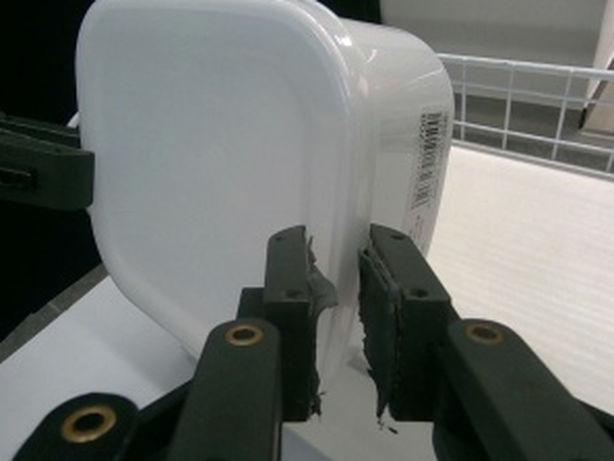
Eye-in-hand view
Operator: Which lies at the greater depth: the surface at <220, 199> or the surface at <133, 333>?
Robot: the surface at <133, 333>
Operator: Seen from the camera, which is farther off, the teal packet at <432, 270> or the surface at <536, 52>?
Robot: not found
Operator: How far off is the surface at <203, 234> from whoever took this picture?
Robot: 170 mm
